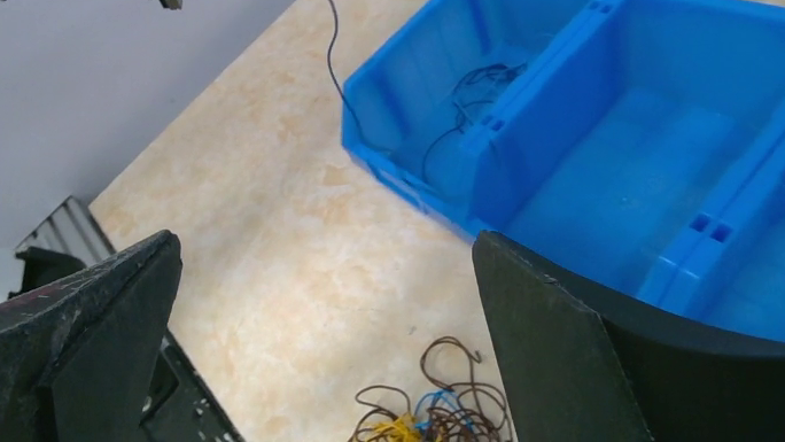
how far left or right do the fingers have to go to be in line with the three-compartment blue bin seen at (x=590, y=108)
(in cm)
22.4 cm right.
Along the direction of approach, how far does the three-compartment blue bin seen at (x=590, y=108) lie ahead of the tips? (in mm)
Approximately 242 mm.
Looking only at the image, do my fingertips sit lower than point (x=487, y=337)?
No.
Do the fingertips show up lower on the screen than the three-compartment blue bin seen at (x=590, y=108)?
Yes.
